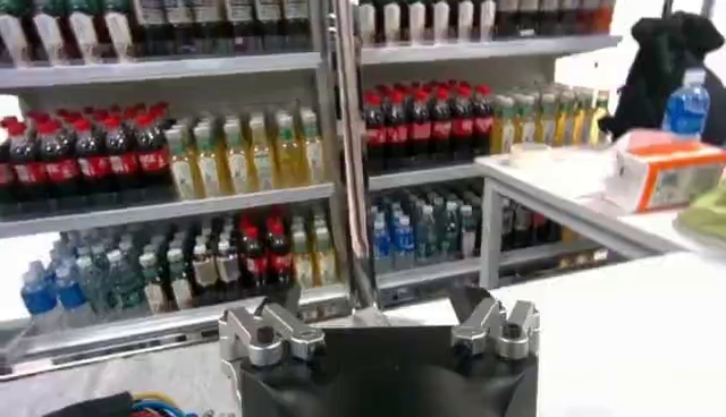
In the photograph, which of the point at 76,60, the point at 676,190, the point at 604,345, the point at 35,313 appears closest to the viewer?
the point at 604,345

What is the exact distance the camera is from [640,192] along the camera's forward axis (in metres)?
0.599

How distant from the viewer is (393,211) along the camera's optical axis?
4.152 ft

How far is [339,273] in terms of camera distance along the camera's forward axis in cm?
120.5

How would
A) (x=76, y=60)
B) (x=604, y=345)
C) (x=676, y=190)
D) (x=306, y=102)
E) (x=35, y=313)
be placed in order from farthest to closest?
1. (x=306, y=102)
2. (x=35, y=313)
3. (x=76, y=60)
4. (x=676, y=190)
5. (x=604, y=345)

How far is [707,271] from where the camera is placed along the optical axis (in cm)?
43.5

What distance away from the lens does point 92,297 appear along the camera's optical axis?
105.0cm

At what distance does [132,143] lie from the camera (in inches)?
38.49

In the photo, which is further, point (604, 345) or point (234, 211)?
point (234, 211)

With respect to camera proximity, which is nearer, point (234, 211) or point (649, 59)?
point (649, 59)

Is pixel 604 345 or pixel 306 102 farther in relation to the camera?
pixel 306 102

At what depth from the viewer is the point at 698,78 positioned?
0.702 metres

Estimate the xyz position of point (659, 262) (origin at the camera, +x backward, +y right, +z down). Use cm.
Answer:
(-45.6, 35.9, 5.8)

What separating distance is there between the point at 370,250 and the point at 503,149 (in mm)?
542

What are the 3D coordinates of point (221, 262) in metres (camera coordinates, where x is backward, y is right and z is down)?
(-1.093, -0.426, 0.137)

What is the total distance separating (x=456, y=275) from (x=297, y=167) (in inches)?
24.15

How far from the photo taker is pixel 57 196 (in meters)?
0.975

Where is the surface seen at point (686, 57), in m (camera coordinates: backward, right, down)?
(-0.973, 0.836, -0.413)

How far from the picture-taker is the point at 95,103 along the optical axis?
46.74 inches

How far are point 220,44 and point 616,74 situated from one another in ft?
4.359

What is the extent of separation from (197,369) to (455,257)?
1.058 m

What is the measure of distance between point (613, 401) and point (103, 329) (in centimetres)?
122.7

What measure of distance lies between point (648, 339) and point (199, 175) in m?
1.027
